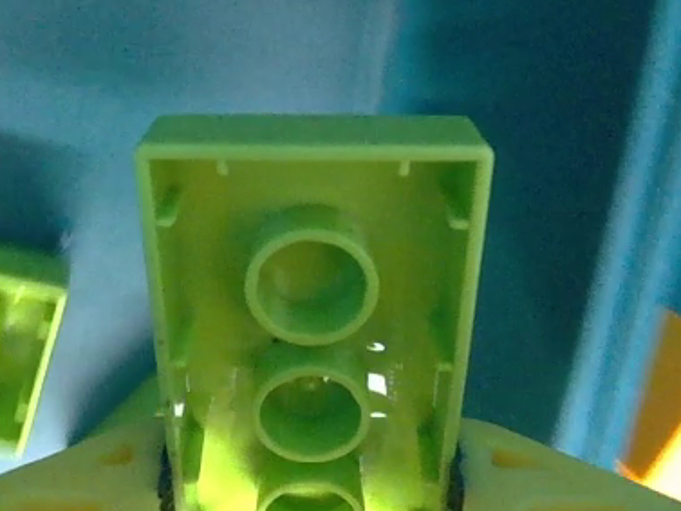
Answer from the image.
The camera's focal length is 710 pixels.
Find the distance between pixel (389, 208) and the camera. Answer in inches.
2.9 inches
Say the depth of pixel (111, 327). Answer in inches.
5.9 inches
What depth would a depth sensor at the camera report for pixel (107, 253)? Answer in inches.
5.7 inches
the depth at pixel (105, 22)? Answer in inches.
5.2 inches
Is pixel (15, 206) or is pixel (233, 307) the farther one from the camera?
pixel (15, 206)
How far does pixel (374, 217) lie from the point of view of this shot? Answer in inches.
2.9 inches
